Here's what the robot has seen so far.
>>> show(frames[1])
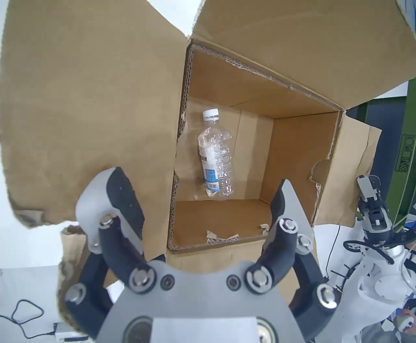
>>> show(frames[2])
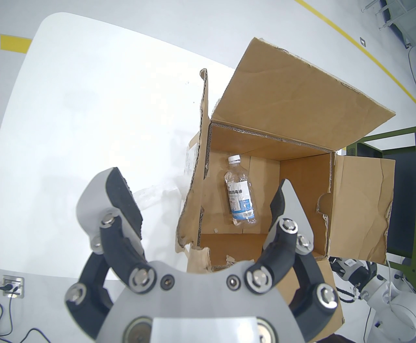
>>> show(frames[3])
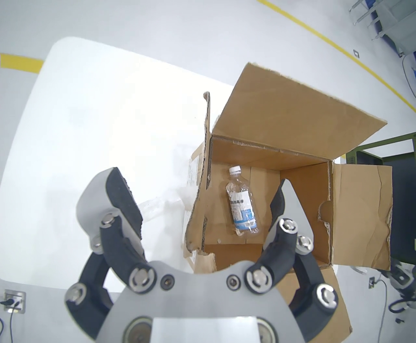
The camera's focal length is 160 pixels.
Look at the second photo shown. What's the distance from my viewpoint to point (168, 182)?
38.0 centimeters
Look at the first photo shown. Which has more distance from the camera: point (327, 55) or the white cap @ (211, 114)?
the white cap @ (211, 114)
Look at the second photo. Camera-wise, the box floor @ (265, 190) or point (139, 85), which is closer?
point (139, 85)
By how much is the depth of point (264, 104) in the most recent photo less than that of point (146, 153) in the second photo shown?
15.3 centimeters
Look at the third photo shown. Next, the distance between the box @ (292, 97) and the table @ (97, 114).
41.4 centimeters
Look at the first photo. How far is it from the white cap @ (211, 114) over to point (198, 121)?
3.8 centimeters
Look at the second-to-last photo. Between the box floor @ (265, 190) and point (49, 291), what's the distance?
57.6 centimeters
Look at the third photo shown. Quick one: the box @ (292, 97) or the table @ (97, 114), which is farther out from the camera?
the table
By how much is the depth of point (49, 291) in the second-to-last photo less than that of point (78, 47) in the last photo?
7.3 centimeters
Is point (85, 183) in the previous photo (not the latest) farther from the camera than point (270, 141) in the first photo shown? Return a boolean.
false
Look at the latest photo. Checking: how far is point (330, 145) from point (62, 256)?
60.2 centimeters
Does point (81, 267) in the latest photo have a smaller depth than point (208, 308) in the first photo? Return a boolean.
false
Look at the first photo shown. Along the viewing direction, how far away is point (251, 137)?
41.5 centimeters
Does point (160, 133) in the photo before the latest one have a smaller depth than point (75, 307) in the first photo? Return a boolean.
false
